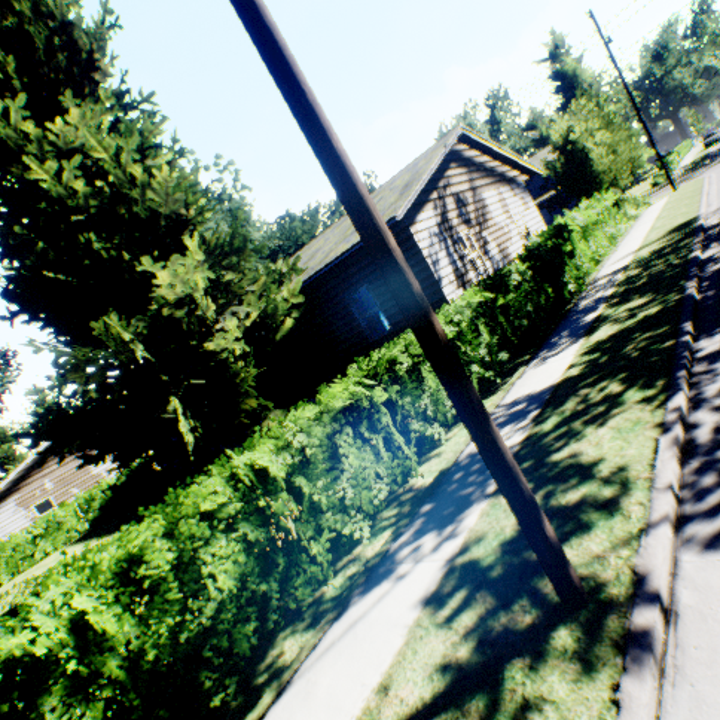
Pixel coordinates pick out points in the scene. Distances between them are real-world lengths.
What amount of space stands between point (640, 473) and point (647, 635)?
1943 mm

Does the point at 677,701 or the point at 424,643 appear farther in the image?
the point at 424,643

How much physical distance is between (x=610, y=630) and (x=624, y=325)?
7472mm

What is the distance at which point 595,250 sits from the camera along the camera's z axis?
17.5 m

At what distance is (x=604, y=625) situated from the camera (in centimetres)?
324

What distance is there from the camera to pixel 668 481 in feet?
13.9

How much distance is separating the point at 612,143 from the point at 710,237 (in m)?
13.6

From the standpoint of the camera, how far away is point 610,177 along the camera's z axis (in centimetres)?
2326

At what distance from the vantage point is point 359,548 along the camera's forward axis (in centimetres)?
672

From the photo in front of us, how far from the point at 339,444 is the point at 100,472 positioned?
95.9 feet

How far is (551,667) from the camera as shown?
10.4 ft

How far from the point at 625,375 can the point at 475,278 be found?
25.2ft

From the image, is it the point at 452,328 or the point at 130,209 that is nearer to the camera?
the point at 452,328

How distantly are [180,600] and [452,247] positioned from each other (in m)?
11.6

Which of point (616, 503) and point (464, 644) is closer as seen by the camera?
point (464, 644)

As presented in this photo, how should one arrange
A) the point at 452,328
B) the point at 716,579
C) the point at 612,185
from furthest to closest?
the point at 612,185 > the point at 452,328 > the point at 716,579

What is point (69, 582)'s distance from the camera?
14.8 feet

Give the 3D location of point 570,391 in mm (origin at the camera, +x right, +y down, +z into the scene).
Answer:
(3420, 512, 7510)

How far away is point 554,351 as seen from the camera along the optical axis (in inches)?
400

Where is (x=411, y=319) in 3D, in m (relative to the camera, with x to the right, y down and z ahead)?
(0.37, -0.29, 3.34)

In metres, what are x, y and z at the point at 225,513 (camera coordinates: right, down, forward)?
(-1.47, 1.70, 5.39)

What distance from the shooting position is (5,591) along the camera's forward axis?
2197cm

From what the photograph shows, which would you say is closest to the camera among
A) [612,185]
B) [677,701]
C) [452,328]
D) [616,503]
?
[677,701]
